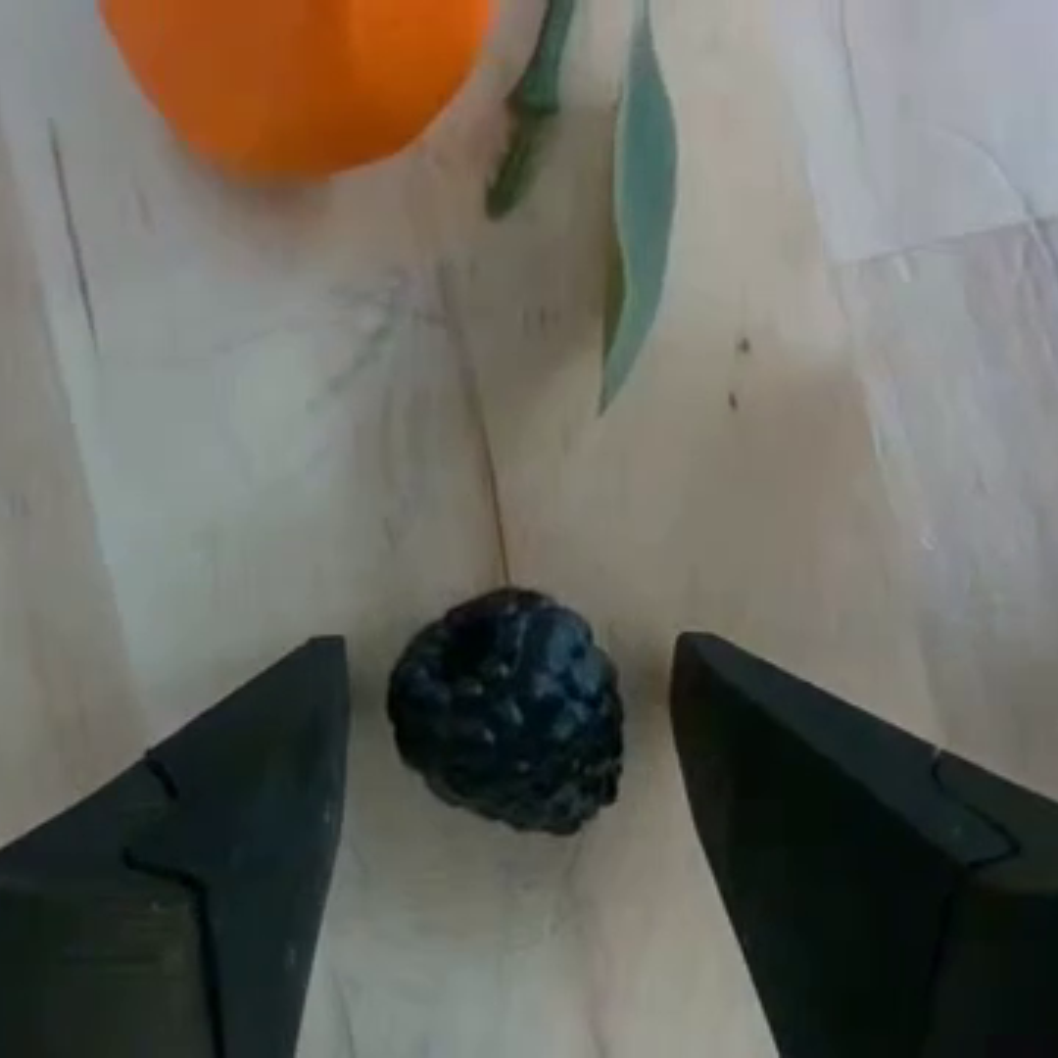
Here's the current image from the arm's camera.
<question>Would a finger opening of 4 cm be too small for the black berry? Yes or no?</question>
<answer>No.</answer>
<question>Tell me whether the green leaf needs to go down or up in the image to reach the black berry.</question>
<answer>down</answer>
